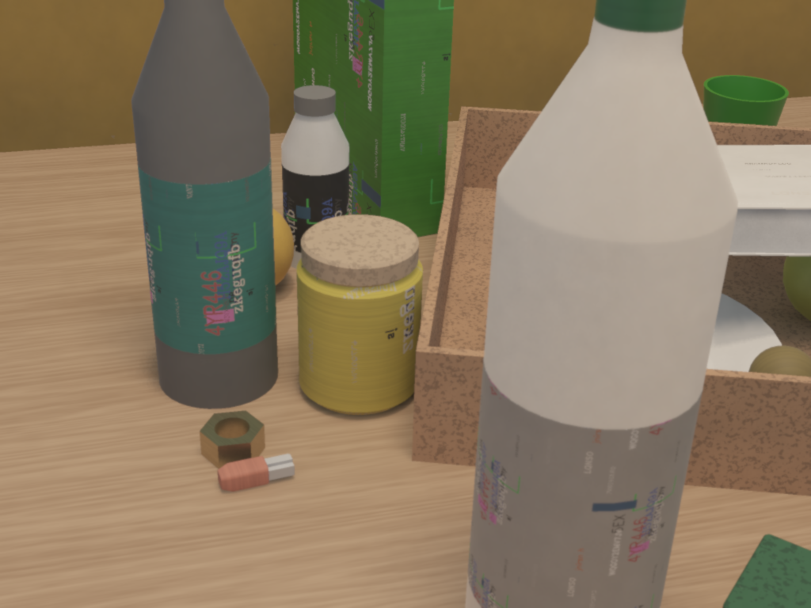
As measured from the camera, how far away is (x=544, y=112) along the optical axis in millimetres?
395

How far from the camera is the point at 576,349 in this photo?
1.293 feet

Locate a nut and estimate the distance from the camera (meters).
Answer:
[231, 438], 0.649 meters

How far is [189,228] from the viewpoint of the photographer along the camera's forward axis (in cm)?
61.7

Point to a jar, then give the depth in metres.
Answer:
(359, 313), 0.634 metres

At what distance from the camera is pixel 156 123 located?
592 mm

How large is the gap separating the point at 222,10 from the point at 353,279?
0.535 ft

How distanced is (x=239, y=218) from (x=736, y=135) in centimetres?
49.1

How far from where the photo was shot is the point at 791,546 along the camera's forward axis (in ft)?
1.772

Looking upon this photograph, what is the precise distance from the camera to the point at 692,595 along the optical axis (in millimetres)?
551

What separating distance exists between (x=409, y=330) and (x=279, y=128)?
0.565 m

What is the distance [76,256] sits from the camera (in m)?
0.849

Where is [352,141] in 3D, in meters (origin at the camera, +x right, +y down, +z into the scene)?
(-0.043, -0.132, 0.891)

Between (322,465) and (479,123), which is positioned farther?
(479,123)

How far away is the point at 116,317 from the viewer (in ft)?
2.529

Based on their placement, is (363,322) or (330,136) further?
(330,136)

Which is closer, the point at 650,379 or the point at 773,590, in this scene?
the point at 650,379

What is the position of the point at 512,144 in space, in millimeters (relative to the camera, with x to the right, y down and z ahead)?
(92, -138, 953)

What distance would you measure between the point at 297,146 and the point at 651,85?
0.456 m
